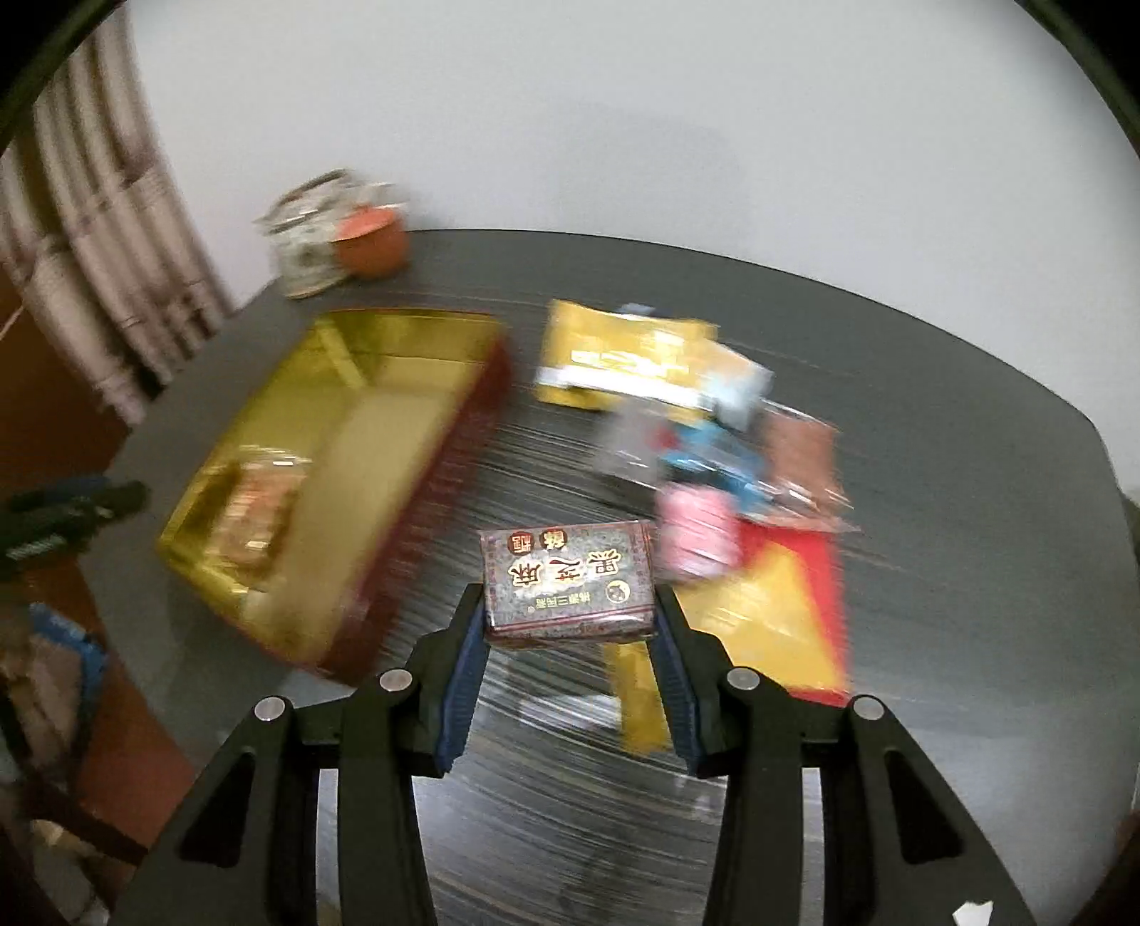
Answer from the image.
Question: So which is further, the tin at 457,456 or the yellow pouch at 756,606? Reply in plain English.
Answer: The tin.

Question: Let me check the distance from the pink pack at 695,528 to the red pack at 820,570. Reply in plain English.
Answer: It comes to 7.1 cm.

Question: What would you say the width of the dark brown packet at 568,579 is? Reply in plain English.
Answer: 2.9 cm wide.

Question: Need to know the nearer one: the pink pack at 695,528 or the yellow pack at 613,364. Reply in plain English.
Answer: The pink pack.

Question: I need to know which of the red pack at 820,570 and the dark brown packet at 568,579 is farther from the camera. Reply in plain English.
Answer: The red pack is the more distant one.

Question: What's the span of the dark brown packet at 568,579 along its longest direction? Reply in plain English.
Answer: I make the dark brown packet at 568,579 about 4.2 cm.

